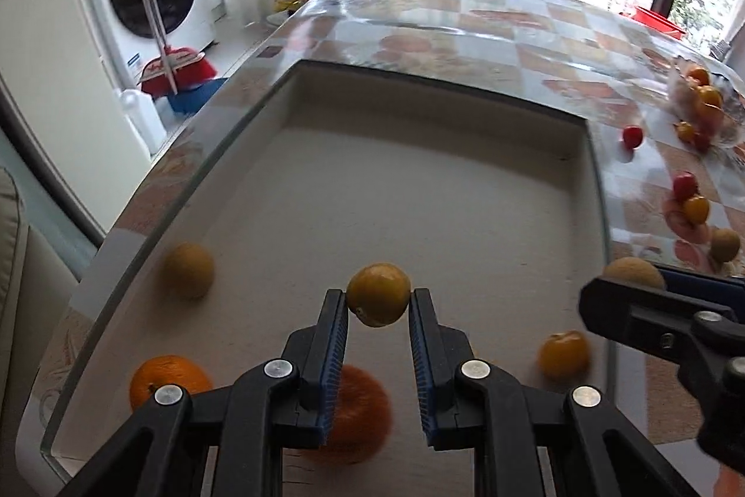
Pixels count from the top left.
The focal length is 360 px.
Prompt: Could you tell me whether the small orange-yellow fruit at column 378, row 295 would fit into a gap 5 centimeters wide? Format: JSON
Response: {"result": true}

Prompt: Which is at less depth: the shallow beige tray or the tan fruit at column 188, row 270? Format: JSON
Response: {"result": "tan fruit"}

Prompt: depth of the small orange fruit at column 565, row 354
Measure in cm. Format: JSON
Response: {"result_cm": 13}

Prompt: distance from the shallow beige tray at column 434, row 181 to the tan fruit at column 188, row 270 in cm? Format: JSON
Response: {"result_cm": 15}

